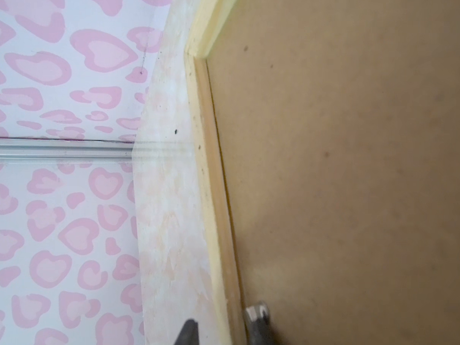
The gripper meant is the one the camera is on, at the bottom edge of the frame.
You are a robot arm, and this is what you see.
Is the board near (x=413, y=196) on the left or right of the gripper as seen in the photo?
right

